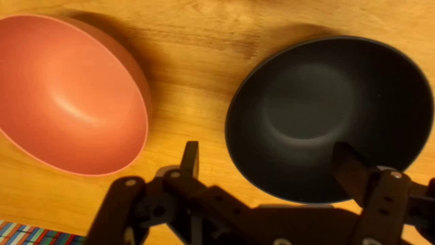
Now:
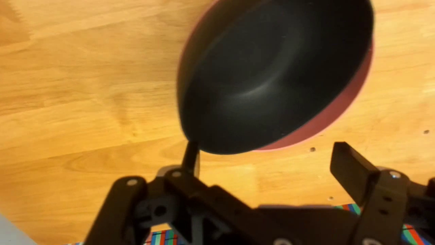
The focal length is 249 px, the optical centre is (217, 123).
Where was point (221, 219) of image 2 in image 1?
on the gripper
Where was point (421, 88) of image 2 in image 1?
hidden
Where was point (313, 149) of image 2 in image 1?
hidden
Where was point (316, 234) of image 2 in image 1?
on the gripper
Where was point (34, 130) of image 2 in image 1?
out of view
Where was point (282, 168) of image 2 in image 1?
hidden
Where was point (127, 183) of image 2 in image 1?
on the gripper
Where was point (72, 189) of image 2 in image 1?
out of view
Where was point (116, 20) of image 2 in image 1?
out of view
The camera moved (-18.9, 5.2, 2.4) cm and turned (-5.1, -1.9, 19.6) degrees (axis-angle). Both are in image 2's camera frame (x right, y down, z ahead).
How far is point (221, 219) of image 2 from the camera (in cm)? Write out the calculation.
In image 1: it moves with the camera, so can't triangulate
Depth by eye ≈ 8.1 cm
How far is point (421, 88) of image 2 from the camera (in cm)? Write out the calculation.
In image 1: hidden, so can't triangulate
Depth by eye ≈ 31.0 cm
